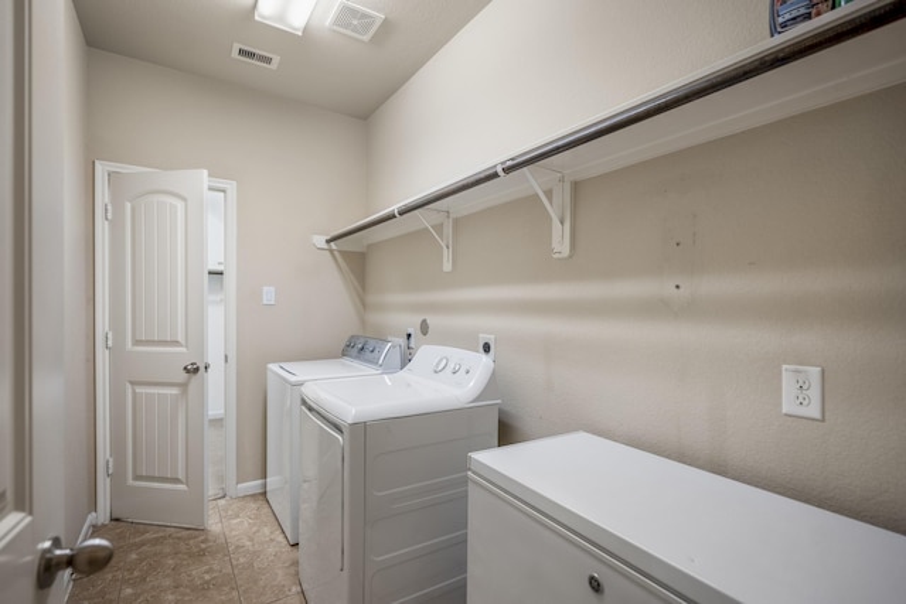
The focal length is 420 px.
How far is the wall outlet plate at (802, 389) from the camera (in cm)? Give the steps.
Endpoints: (802, 365), (803, 418)
True span ≈ 12.3 cm
Span in the image = √((803 − 802)² + (418 − 365)²) = 53 px
Depth = focal length × true span / span in the image = 420 × 12.3 / 53 = 97.5 cm
